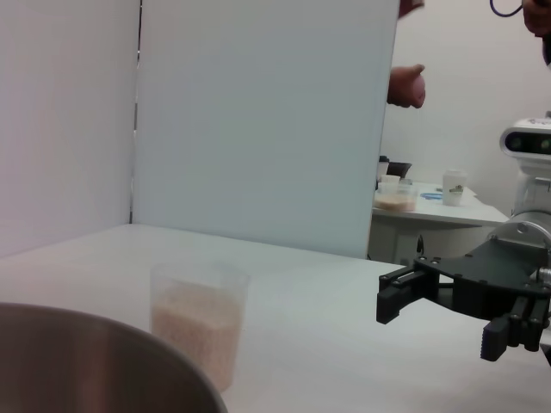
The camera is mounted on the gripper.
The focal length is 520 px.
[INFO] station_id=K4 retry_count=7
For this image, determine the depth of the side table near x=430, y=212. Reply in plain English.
The camera is 158.6 centimetres from the side table near x=430, y=212.

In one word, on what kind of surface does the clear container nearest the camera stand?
Table

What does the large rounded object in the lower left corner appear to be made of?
It appears to be made of metal.

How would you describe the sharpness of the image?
The image is somewhat soft and lacks fine detail.

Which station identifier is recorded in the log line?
The recorded station identifier is K4.

